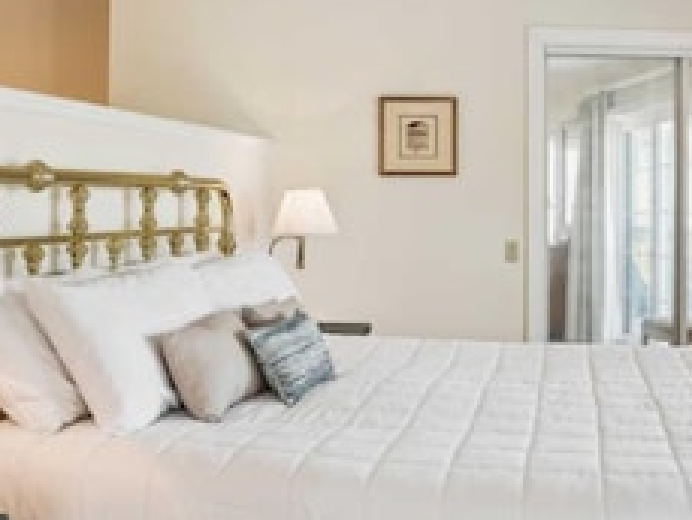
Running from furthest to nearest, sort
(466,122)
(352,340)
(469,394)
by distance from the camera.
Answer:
(466,122), (352,340), (469,394)

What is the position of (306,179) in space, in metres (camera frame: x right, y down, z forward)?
(-0.22, -0.45, 4.75)

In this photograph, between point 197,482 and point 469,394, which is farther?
point 469,394

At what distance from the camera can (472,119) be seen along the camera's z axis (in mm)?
4731

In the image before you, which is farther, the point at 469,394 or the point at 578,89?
the point at 578,89

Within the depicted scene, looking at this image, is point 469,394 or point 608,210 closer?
point 469,394

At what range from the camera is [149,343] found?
2.44 m

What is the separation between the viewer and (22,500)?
2.04m

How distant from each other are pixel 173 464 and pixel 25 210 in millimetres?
1137

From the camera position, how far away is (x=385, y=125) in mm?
4715

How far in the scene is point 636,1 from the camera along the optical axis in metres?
4.73

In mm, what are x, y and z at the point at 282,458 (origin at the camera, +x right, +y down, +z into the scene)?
(-150, 457, 2013)

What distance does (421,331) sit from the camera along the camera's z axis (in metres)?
4.79

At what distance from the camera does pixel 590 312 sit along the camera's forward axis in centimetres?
499

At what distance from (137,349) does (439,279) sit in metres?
2.67

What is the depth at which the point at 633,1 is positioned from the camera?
4.73m

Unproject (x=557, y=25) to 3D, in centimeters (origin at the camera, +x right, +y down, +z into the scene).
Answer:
(116, -129, 471)

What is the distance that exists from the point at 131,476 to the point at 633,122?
12.7ft

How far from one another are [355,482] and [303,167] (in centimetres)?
303

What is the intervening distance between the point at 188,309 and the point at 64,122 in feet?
2.63

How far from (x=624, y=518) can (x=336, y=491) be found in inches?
23.3

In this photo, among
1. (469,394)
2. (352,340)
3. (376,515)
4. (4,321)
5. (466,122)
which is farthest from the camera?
(466,122)

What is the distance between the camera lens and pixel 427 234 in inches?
188
